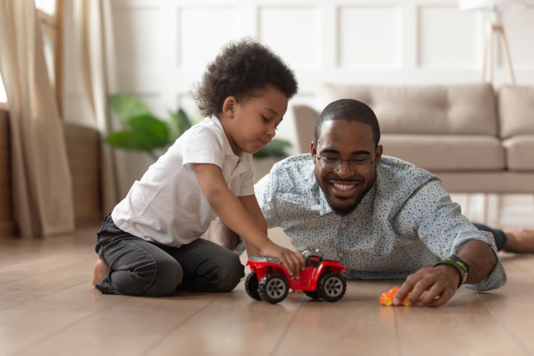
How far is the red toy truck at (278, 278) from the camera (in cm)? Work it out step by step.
Opposite edges: (244, 284), (346, 281)
Actual span ≈ 26.5 cm
Apparent span = √((346 − 244)² + (284 − 281)²) = 102 px
Focal length ≈ 510 px
Depth = focal length × actual span / apparent span = 510 × 26.5 / 102 = 132.5 cm
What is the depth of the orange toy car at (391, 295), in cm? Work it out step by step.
Opposite edges: (380, 296), (408, 296)
Actual span ≈ 7.1 cm
Apparent span = 408 − 380 = 28 px
Depth = focal length × actual span / apparent span = 510 × 7.1 / 28 = 129.3 cm
